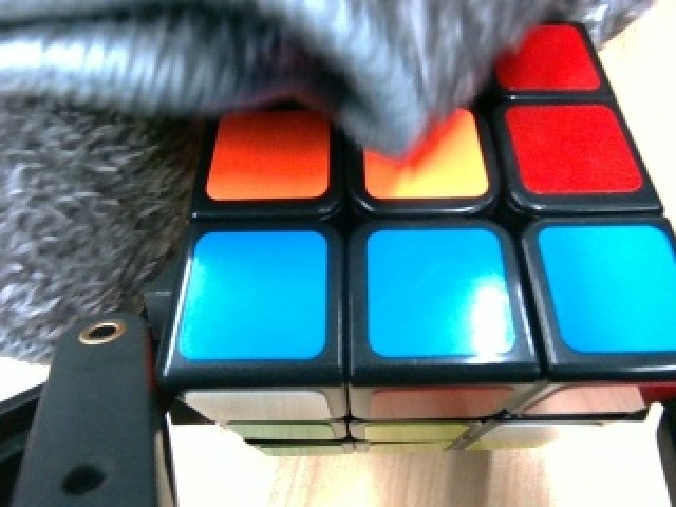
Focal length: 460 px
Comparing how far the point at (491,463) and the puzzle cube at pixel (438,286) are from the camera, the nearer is the puzzle cube at pixel (438,286).
